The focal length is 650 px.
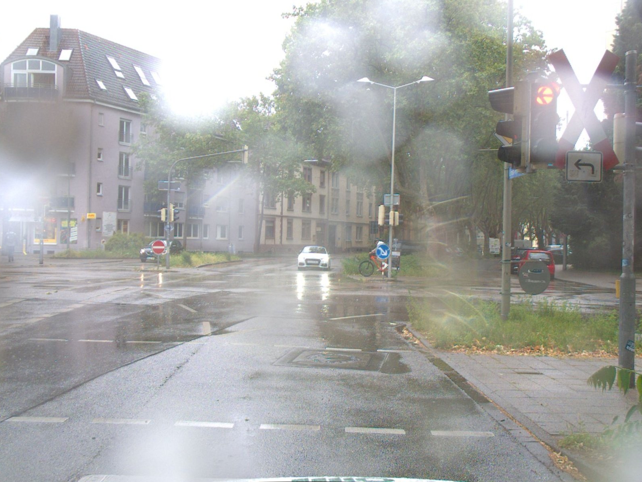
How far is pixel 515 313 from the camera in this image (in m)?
11.6

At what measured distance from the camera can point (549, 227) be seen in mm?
7242

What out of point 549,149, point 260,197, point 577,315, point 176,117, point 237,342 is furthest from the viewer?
point 260,197

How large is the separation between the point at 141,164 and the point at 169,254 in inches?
854

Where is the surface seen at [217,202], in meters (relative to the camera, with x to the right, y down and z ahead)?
(-10.72, -3.84, 66.91)

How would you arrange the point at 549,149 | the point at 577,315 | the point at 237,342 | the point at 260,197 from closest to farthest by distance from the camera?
the point at 549,149, the point at 237,342, the point at 577,315, the point at 260,197

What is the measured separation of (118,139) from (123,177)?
3.07 metres

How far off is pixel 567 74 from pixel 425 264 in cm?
2828

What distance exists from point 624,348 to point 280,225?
68231 millimetres

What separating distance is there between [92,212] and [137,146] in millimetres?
6592

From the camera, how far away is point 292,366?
7.68 meters

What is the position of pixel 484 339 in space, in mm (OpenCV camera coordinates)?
(2393, 1375, 9558)

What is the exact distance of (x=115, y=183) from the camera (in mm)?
54747

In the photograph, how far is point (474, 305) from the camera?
11605mm

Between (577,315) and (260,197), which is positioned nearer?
(577,315)

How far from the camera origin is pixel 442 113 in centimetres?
3625

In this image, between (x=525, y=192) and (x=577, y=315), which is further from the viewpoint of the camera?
(x=577, y=315)

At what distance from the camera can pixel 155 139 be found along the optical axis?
5876 cm

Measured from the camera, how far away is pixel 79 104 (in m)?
52.3

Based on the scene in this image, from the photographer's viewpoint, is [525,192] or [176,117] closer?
[525,192]

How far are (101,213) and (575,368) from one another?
5044cm

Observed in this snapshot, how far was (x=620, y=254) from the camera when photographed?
43.2 meters

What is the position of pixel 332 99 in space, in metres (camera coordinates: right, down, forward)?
(0.57, -7.09, 33.98)
